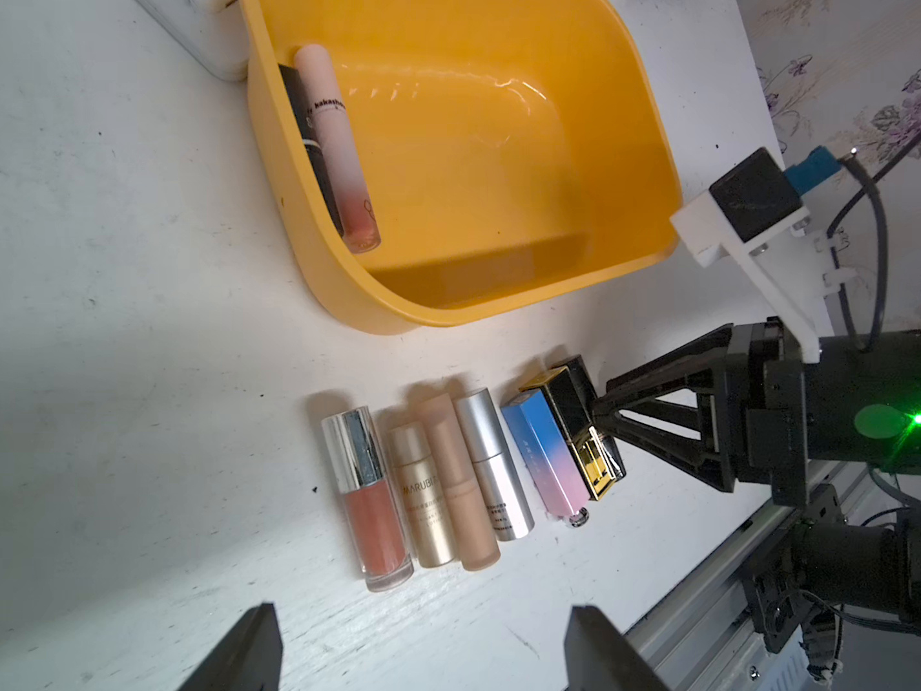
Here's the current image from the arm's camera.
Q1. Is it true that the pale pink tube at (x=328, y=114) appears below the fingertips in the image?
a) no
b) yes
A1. a)

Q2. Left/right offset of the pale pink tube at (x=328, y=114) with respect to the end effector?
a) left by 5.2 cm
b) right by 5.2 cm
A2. a)

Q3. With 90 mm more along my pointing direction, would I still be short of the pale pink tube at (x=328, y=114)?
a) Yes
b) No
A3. a)

